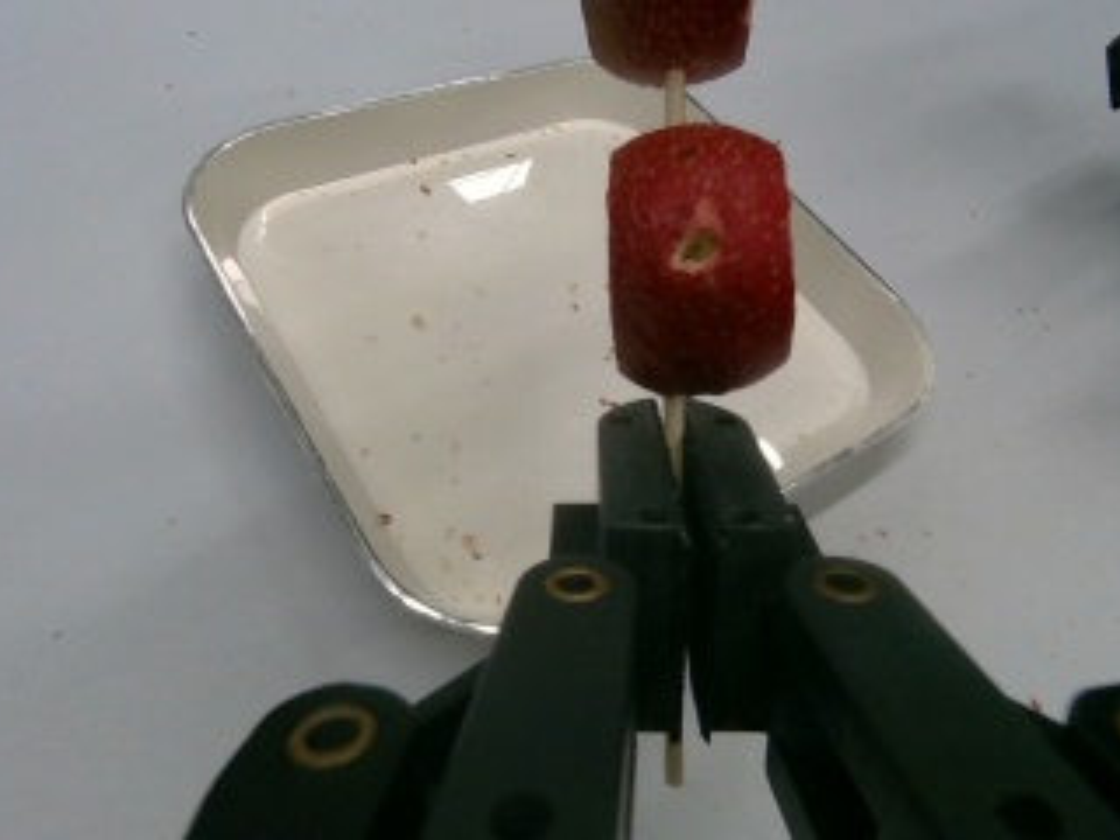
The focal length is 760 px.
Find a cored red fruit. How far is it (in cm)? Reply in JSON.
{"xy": [698, 190], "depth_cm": 7.5}
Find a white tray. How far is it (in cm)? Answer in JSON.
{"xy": [393, 218], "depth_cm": 20.7}
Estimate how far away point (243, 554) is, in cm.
15.2
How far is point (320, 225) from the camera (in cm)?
20.1
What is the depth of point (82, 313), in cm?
17.6
